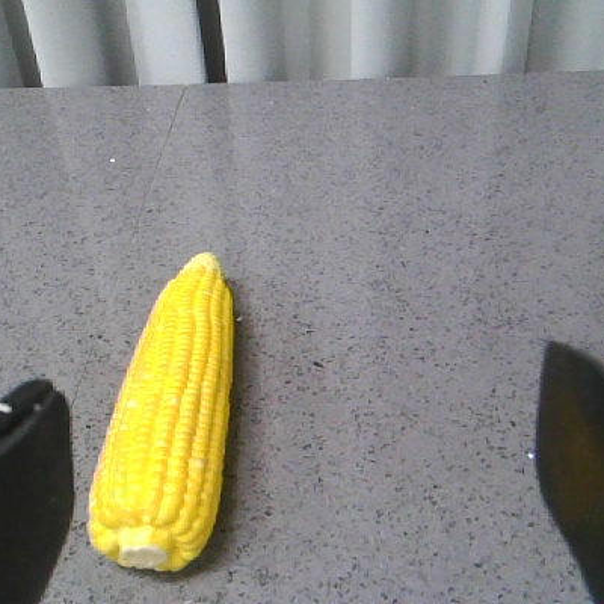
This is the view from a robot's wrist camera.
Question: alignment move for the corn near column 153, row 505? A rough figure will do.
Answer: Left: 56 millimetres, down: 123 millimetres

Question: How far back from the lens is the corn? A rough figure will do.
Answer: 276 millimetres

